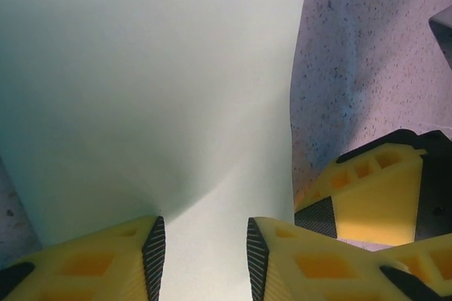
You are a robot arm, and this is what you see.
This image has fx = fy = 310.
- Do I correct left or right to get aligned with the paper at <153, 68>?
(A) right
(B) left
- B
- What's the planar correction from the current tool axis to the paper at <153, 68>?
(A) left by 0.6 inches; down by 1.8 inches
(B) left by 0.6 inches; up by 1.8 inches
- B
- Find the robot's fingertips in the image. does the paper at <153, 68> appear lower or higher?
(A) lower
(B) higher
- B
